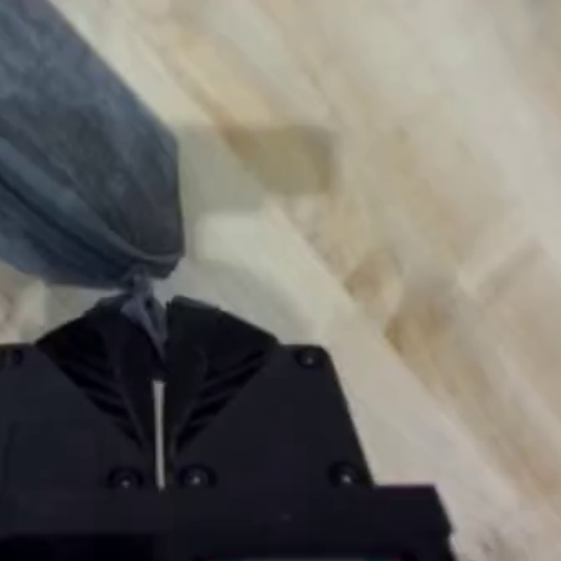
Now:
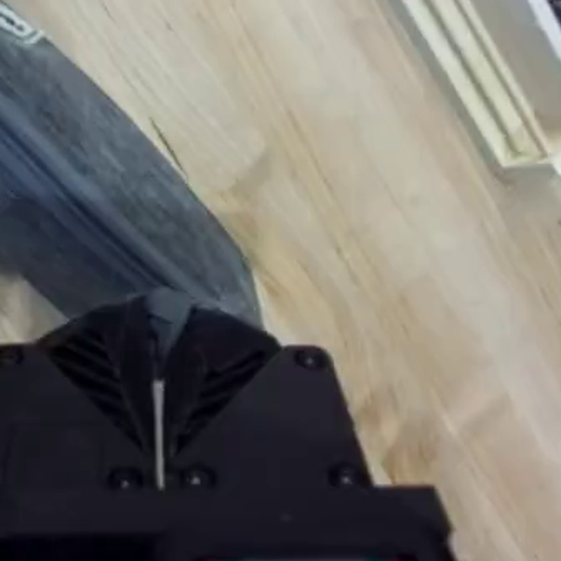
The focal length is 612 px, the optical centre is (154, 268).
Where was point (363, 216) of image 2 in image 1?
[342, 29]
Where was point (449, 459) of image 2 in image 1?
[468, 324]
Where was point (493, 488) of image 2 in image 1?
[522, 351]
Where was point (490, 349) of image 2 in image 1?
[515, 187]
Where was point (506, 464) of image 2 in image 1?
[538, 323]
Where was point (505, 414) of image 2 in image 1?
[535, 264]
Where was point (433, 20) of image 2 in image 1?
out of view
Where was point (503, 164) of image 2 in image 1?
out of view
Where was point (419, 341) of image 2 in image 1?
[425, 185]
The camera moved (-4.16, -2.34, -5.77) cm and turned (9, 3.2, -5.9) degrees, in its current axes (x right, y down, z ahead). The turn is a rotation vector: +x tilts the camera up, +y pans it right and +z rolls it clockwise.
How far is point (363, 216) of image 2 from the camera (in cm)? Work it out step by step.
Match in image 1: (342, 29)
Lens distortion: small
Corrected for the turn = (342, 29) rotated by (-9, -3.2, 5.9) degrees = (315, 154)
Disparity in y = 154 − 216 = -62 px
Pixels from centre = 154 − 268 = -114 px
Depth = (focal length × move down − pixels from centre × move ahead) ÷ disparity = (612 × (-2.34) − (-114) × (-5.77)) ÷ (-62) = (-1432.08 − 657.78) ÷ (-62) = -2089.86 ÷ (-62) = 33.7 cm
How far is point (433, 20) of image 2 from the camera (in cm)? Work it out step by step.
Match in image 1: out of view, so can't triangulate
Estimated depth ≈ 32.7 cm
